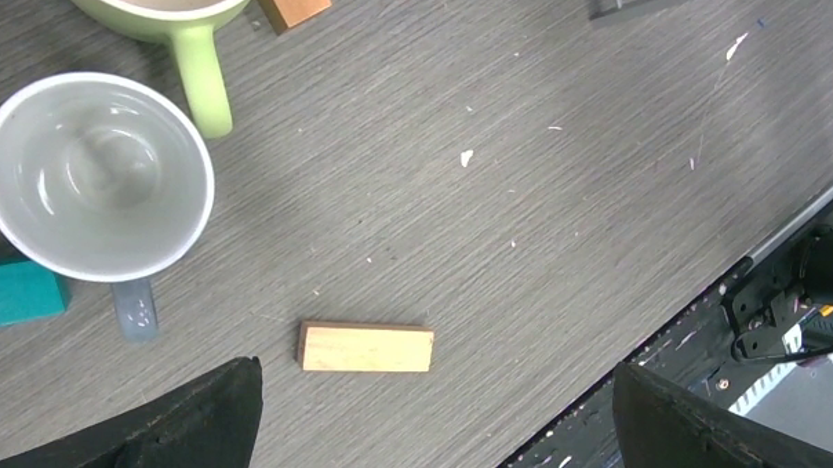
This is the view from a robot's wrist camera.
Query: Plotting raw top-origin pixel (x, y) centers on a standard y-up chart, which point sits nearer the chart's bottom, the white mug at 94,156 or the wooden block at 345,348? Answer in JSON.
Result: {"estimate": "the white mug"}
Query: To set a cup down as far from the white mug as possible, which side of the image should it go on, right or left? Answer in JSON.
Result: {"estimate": "right"}
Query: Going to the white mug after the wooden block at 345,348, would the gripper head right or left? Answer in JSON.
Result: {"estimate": "left"}
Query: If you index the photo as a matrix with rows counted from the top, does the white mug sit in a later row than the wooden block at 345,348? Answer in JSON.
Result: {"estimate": "no"}
